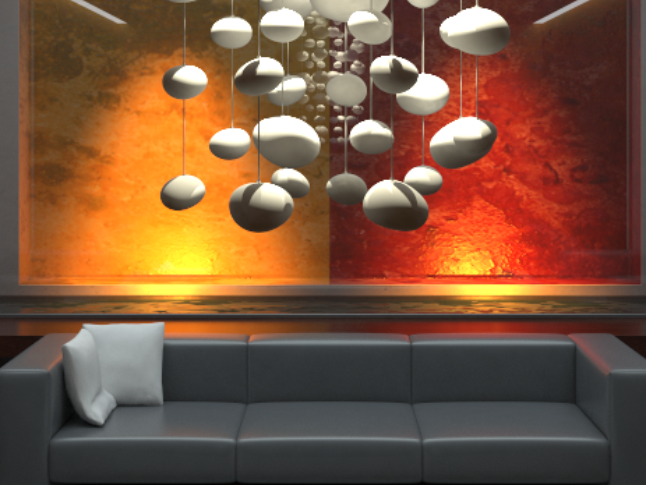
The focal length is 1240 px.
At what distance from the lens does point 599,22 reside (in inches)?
263

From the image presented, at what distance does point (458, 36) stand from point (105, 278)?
4.96 m

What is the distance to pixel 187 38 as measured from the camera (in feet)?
22.0

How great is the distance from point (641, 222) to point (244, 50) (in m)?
2.36

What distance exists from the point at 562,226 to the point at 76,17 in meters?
2.90

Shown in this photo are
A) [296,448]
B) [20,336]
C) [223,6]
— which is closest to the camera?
[296,448]

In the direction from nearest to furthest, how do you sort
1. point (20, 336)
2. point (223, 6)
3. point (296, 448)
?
point (296, 448) < point (20, 336) < point (223, 6)

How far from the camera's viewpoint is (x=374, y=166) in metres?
6.76

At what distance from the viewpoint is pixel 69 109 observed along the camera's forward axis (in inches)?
265

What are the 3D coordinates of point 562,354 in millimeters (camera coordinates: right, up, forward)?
(1101, -511, 5744)

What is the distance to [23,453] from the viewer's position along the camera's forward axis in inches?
201

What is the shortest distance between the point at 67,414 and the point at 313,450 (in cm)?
111

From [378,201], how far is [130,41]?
196 inches

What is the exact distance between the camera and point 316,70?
6.71 m

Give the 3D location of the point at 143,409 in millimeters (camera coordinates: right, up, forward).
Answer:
(-797, -733, 5576)

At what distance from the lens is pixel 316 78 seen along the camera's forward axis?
22.0ft

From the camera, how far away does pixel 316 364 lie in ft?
18.9

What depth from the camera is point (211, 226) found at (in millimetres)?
6792

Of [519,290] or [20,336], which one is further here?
[519,290]

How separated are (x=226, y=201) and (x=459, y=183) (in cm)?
128

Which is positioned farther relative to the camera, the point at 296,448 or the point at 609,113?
the point at 609,113

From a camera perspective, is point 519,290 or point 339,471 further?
point 519,290

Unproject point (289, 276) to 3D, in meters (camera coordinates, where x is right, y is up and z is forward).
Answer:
(-0.18, -0.18, 6.82)
